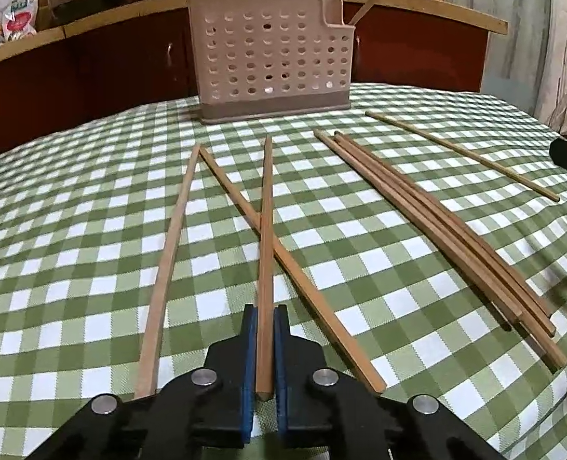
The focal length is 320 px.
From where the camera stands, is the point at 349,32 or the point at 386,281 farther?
the point at 349,32

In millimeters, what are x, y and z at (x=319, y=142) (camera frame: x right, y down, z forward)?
(33, -80, 288)

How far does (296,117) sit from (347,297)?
0.253 m

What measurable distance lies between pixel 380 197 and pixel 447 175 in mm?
84

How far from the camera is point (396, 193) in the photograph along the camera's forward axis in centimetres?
21.1

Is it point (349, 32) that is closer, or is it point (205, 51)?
point (205, 51)

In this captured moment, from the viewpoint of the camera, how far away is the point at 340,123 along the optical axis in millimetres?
331

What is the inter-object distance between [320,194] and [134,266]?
0.425 ft

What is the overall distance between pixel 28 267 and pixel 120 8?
28.91 inches

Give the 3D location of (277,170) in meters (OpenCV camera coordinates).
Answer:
(-0.004, -0.046, 0.246)

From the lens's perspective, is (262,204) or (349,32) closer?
(262,204)

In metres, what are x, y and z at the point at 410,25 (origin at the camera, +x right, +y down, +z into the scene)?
(0.292, -0.462, 0.574)

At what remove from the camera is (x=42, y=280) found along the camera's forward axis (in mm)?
149

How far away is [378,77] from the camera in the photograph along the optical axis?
2.196ft

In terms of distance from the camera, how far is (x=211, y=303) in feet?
0.476

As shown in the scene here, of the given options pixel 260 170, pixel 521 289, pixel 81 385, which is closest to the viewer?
pixel 81 385

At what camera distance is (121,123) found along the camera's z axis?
357 mm

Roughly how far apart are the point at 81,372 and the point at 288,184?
0.584 ft

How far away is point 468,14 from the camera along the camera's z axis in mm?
516

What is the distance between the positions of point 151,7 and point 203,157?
0.602m

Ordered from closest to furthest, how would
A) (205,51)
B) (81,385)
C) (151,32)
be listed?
1. (81,385)
2. (205,51)
3. (151,32)

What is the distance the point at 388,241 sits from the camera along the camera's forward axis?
0.178m

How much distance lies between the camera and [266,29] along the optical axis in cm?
28.1
